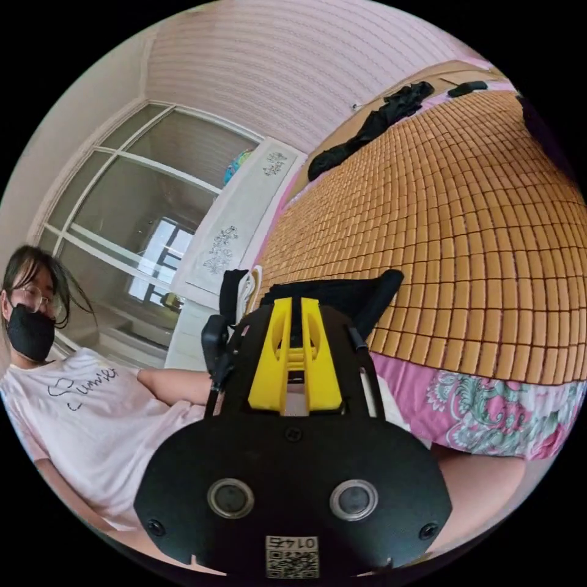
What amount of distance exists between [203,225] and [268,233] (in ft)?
1.95

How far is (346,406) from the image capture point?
57 millimetres

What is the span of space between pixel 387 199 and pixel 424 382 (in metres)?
0.47

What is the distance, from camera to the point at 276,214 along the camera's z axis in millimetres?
1517

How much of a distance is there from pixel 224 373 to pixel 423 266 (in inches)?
13.60

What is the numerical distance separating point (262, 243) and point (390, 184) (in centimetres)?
127.6

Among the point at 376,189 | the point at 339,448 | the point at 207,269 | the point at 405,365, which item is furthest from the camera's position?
the point at 207,269

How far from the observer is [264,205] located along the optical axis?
4.975 feet

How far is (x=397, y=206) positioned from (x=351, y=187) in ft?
1.03

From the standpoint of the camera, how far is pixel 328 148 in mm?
1092

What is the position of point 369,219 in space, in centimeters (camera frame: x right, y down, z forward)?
(21.8, -23.5, 44.4)

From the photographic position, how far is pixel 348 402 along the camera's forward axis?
0.06 metres

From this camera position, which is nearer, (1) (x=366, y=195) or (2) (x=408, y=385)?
(2) (x=408, y=385)

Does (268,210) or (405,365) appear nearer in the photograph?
(405,365)

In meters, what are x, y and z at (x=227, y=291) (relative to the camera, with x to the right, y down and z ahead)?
(-0.435, -0.054, 1.052)

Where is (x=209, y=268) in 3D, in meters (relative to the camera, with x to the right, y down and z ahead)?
(-0.727, -0.268, 1.345)

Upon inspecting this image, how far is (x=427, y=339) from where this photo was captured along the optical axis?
0.717 ft

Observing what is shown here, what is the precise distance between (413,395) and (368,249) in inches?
13.52

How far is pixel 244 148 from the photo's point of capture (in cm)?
161.1

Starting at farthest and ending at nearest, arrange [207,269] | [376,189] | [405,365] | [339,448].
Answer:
[207,269], [376,189], [405,365], [339,448]

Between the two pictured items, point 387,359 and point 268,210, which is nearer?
point 387,359

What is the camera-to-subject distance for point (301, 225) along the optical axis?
0.88 metres

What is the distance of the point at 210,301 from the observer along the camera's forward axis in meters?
1.36
